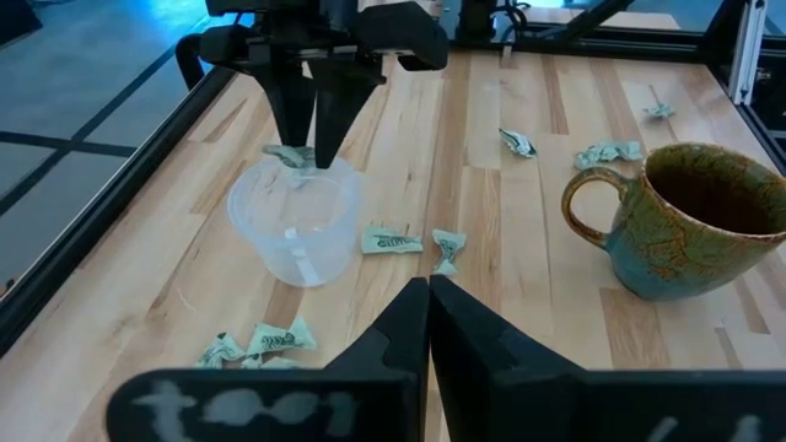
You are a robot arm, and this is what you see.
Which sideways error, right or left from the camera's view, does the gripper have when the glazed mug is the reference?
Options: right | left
left
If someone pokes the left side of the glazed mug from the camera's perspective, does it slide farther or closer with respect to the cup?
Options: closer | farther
farther
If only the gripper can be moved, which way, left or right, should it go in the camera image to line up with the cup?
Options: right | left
left
